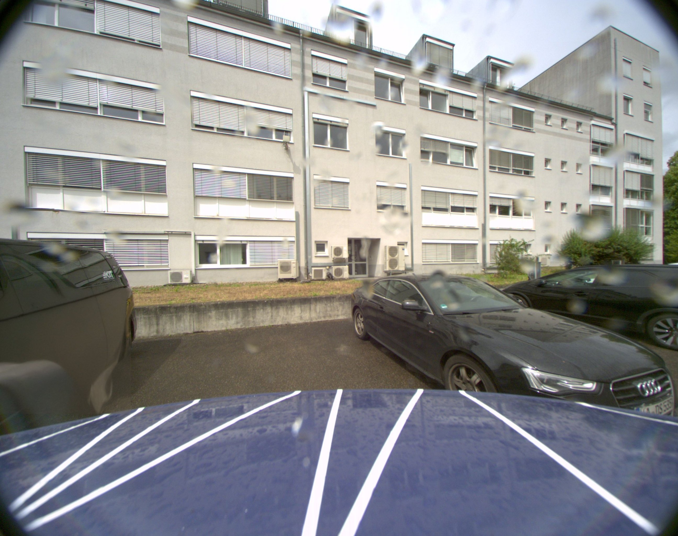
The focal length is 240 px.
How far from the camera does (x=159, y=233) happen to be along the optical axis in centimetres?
977

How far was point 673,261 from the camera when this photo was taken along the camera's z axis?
1841 cm

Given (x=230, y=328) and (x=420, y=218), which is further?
(x=420, y=218)

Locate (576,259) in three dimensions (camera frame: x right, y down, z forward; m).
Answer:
(12.26, -0.56, 12.38)

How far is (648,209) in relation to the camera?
20720 millimetres

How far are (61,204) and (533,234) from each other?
25.1 m

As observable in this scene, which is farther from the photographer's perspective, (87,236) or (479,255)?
(479,255)

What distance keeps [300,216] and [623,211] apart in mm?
26740

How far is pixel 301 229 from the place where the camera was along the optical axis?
455 inches

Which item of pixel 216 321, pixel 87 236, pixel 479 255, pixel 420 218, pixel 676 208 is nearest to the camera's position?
pixel 216 321

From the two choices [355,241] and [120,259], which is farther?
[355,241]

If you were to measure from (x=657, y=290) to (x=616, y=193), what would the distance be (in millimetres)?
23618

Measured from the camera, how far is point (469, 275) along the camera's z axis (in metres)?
14.8

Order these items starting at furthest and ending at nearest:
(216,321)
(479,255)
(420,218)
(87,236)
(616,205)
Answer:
(616,205) > (479,255) > (420,218) > (87,236) > (216,321)

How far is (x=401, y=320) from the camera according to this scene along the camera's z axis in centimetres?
313

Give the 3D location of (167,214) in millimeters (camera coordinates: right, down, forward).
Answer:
(-7118, -2301, 9823)

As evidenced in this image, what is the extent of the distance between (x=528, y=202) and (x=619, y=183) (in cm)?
1060

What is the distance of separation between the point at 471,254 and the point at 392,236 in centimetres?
572

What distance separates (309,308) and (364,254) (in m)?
8.93

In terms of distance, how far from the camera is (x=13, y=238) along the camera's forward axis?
27.4ft

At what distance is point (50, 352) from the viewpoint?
254 centimetres

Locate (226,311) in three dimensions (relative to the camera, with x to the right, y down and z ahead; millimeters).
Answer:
(-2676, 959, 5583)

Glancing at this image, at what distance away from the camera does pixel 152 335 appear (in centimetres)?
514
